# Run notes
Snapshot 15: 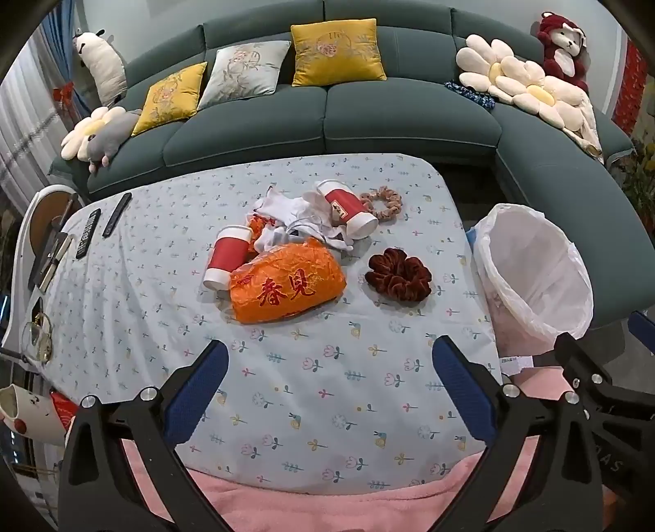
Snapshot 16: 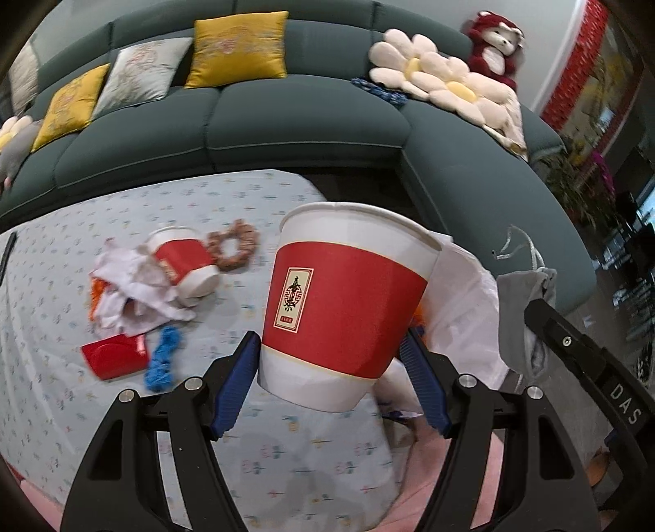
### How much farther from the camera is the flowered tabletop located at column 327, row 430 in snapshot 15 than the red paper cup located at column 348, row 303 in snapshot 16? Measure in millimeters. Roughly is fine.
141 mm

